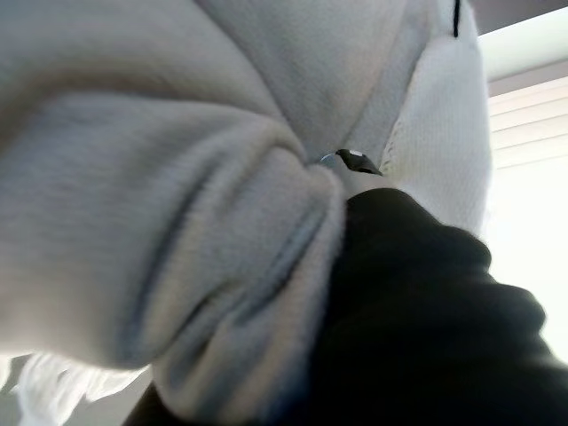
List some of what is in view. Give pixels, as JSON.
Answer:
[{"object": "cloth", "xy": [133, 177]}]

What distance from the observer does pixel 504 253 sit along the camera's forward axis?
130.6 centimetres
